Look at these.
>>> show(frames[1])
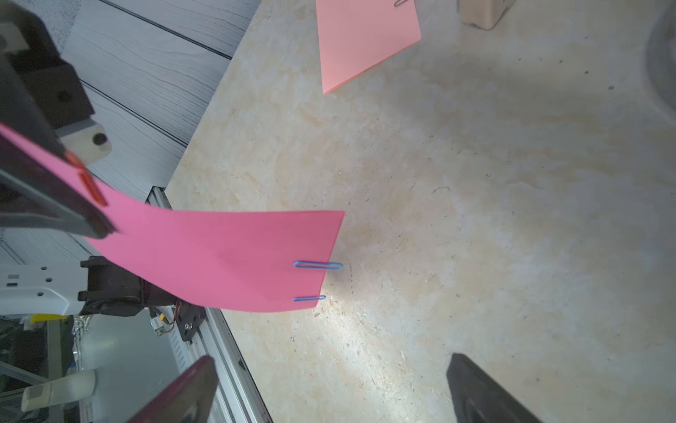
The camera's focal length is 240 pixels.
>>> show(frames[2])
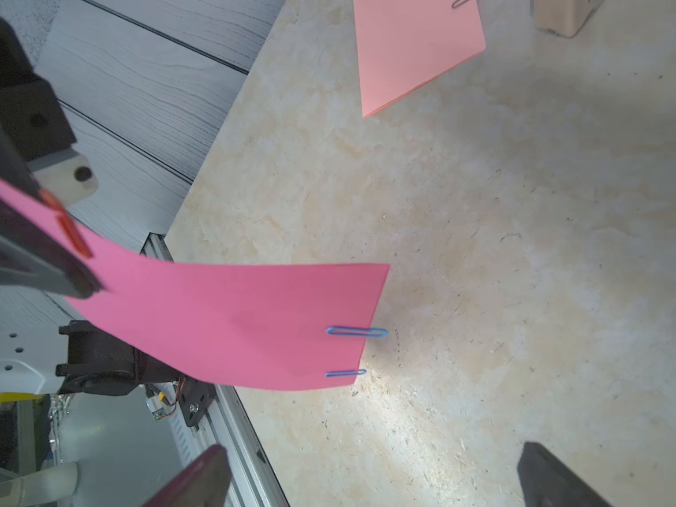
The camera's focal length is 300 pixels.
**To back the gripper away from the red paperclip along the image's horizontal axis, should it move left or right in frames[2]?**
Right.

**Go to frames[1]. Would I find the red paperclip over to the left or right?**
Left.

